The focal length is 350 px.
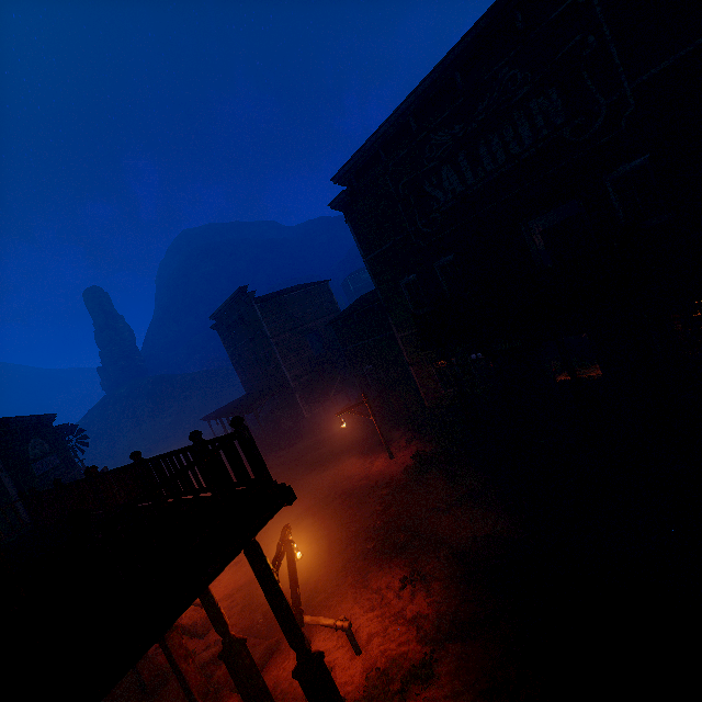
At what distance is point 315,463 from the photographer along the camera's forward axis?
2025 cm

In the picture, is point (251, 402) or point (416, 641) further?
point (251, 402)

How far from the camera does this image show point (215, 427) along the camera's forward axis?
56.2 m

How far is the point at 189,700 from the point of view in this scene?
260 inches

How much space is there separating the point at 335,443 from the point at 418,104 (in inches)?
704

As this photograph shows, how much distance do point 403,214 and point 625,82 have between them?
7.51 metres

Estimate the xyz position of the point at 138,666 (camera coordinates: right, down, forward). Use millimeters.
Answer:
(-4568, 6787, 7555)

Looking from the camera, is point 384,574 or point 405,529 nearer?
point 384,574

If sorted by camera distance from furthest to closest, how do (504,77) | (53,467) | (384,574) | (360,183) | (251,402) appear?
(251,402)
(53,467)
(360,183)
(504,77)
(384,574)

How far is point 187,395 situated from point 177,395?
233 cm

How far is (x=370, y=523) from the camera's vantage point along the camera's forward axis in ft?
39.5

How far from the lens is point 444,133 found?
12.1 metres

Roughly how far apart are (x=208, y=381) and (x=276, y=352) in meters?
47.4

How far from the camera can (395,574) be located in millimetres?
9281

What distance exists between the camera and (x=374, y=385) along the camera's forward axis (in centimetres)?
2495

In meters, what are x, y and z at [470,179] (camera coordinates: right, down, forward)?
(4.11, -5.92, 12.11)

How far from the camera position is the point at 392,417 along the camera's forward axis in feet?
72.5

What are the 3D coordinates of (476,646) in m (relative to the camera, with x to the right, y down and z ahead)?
(2.37, 5.59, 6.64)

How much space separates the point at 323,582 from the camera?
33.4 feet

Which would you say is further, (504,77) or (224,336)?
(224,336)

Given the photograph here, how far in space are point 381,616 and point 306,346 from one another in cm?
2390

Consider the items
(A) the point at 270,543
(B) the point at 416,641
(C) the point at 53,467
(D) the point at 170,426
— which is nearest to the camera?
(B) the point at 416,641

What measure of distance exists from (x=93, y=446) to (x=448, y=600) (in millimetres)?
85080
